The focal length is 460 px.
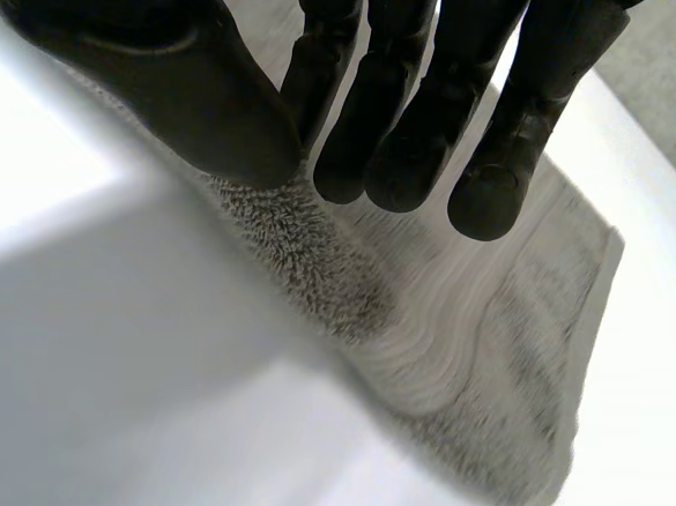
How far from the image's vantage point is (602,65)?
0.60 m

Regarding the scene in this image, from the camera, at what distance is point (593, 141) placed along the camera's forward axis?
50.7 centimetres

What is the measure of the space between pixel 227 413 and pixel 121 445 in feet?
0.13

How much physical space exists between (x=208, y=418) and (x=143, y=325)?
0.149ft

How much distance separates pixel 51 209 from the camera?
0.593 feet

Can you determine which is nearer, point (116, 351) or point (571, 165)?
point (116, 351)

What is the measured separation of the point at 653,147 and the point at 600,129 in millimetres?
124

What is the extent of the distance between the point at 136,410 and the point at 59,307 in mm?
49

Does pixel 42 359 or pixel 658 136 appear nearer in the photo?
pixel 42 359

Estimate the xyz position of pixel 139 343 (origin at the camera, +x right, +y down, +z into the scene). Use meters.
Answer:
(-0.078, 0.036, 0.180)

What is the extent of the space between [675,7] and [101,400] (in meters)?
0.70

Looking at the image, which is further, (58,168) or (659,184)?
(659,184)

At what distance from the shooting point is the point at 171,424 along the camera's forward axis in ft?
0.58

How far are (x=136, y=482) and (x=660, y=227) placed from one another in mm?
555

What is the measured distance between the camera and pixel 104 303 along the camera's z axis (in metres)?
0.18

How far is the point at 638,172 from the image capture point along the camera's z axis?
0.54m

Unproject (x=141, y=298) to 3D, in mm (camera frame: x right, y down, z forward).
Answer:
(-80, 19, 186)

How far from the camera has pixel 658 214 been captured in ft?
1.68

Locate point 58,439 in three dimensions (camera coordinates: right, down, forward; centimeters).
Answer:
(-9.7, 6.5, 15.8)

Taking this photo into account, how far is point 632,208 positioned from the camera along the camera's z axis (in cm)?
48.2

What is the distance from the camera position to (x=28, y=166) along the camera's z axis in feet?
0.60
